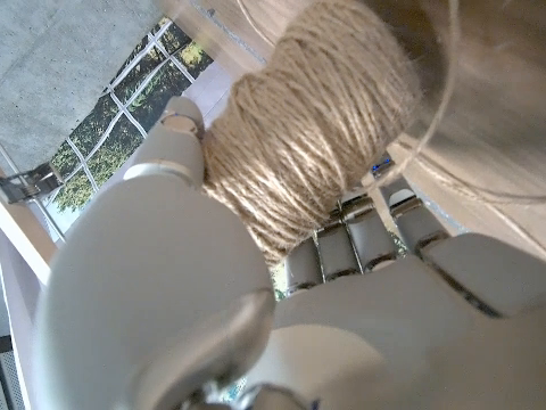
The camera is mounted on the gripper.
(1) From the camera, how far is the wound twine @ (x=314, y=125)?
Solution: about 0.087 m
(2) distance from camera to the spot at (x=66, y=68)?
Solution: about 0.843 m
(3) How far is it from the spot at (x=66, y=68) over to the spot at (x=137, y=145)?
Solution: about 0.326 m
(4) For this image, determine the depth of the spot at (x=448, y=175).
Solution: about 0.168 m
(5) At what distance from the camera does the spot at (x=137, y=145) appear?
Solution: about 0.778 m
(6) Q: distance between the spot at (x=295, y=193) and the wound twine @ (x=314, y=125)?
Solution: about 0.023 m
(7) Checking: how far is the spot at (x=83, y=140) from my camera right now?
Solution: about 0.858 m
